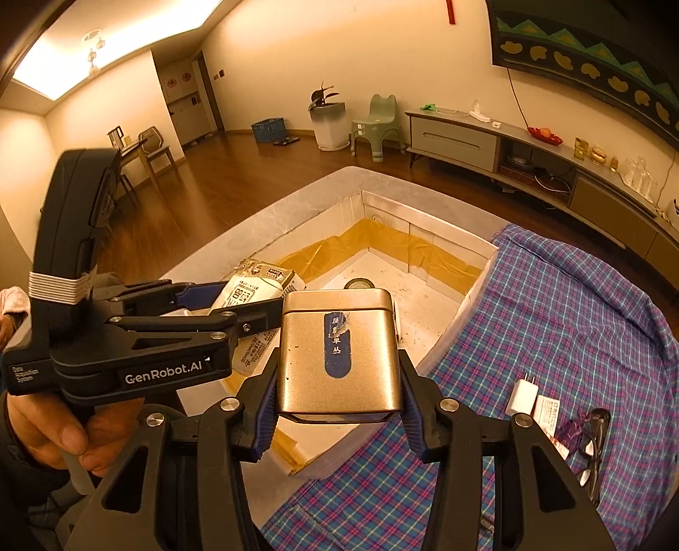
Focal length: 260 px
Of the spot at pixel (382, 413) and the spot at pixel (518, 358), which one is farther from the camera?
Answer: From the camera's viewpoint, the farther of the spot at pixel (518, 358) and the spot at pixel (382, 413) is the spot at pixel (518, 358).
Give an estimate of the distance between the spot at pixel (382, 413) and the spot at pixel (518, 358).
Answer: The estimated distance from the spot at pixel (518, 358) to the spot at pixel (382, 413) is 32.1 cm.
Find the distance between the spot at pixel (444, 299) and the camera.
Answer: The camera sees the spot at pixel (444, 299) at a depth of 36.5 cm.
